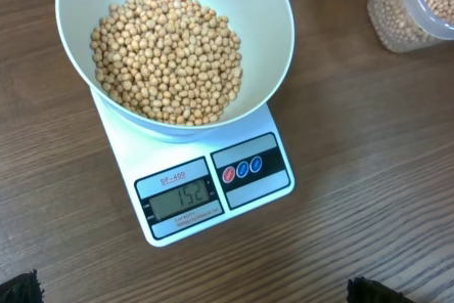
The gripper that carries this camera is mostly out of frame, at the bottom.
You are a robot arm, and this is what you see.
the white bowl at pixel (258, 10) relative offset (hand frame): 4.6 cm to the right, 7.5 cm up, 23.9 cm forward
the display at pixel (187, 196) lateral displacement from the jaws: 1.4 cm to the left
fingertip advance needed to reach the display at pixel (187, 196): 19.0 cm
